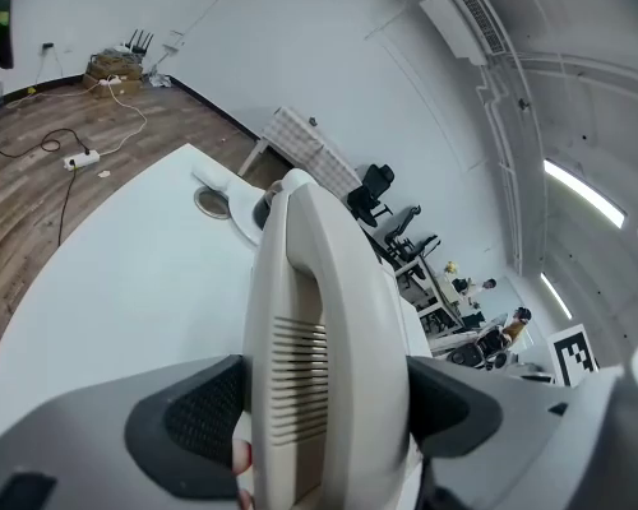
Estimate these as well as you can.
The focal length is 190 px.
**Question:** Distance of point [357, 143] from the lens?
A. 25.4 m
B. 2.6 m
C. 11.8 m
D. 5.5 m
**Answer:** B.

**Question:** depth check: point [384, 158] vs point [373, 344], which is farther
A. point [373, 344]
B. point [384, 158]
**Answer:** B.

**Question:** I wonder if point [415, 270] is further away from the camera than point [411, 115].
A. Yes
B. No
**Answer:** A.

